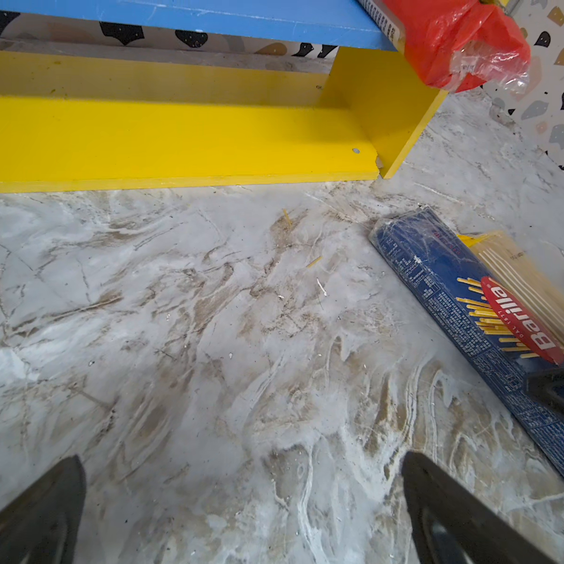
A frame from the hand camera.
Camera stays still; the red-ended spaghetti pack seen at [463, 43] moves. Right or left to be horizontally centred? left
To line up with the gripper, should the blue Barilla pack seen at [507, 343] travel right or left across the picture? left
